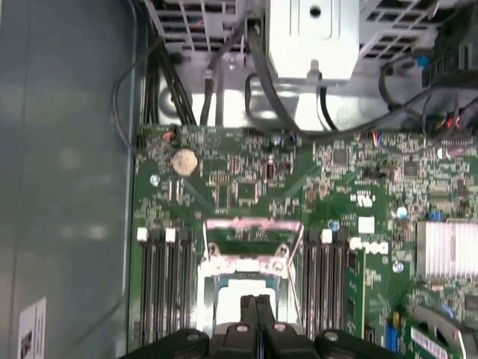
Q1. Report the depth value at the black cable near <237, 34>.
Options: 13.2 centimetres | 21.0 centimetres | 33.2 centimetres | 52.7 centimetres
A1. 21.0 centimetres

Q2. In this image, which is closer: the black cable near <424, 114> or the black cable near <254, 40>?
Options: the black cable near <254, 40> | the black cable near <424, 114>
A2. the black cable near <254, 40>

